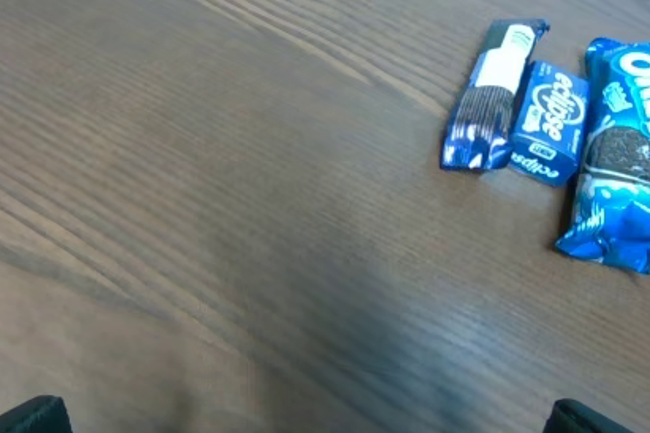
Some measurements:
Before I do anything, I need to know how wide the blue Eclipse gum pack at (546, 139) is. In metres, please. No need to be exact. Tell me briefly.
The blue Eclipse gum pack at (546, 139) is roughly 0.04m across.
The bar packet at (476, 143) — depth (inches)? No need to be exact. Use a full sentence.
Seen from the camera, the bar packet at (476, 143) lies at a depth of 10in.
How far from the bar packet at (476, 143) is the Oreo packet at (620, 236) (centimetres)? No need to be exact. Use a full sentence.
The real-world distance between the Oreo packet at (620, 236) and the bar packet at (476, 143) is approximately 8cm.
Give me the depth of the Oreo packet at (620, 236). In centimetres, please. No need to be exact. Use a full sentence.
From the viewpoint of this photo, the Oreo packet at (620, 236) is 23cm away.
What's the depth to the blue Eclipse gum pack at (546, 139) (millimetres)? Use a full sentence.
The blue Eclipse gum pack at (546, 139) appears at a camera distance of 265mm.
